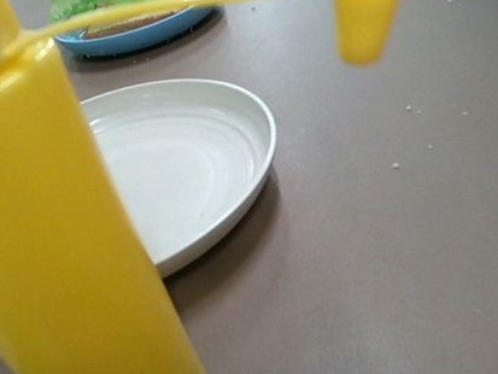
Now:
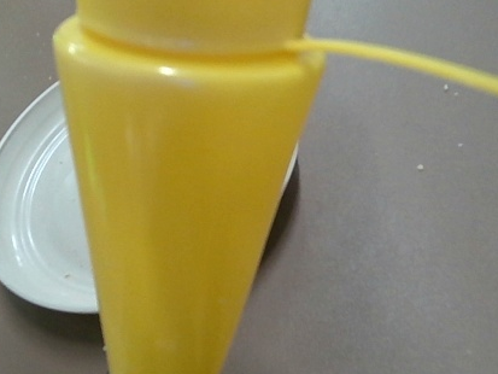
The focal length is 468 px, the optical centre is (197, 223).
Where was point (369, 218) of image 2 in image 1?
[352, 210]
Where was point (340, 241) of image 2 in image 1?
[326, 232]
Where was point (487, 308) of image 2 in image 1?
[489, 272]
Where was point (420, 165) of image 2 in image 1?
[395, 164]
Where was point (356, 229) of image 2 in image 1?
[340, 220]
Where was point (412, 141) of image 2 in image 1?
[385, 148]
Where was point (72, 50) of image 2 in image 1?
moved
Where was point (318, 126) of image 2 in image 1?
[293, 145]
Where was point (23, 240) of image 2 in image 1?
out of view
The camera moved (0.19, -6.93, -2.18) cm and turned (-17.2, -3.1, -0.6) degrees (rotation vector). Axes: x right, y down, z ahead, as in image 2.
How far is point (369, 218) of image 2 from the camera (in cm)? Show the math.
In image 1: (352, 210)
Lens distortion: small
With the camera's turn undone = (352, 210) rotated by (17.2, 3.1, 0.6) degrees = (391, 64)
Disparity in y = 64 - 218 = -154 px
Pixels from centre = 64 - 223 = -159 px
Depth = (focal length × move down - pixels from centre × move ahead) / disparity = (468 × (-6.93) - (-159) × (-2.18)) / (-154) = (-3243.24 - 346.62) / (-154) = -3589.86 / (-154) = 23.3 cm
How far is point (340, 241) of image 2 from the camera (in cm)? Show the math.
In image 1: (326, 232)
Lens distortion: small
With the camera's turn undone = (326, 232) rotated by (17.2, 3.1, 0.6) degrees = (360, 88)
Disparity in y = 88 - 241 = -153 px
Pixels from centre = 88 - 223 = -135 px
Depth = (focal length × move down - pixels from centre × move ahead) / disparity = (468 × (-6.93) - (-135) × (-2.18)) / (-153) = (-3243.24 - 294.3) / (-153) = -3537.54 / (-153) = 23.1 cm
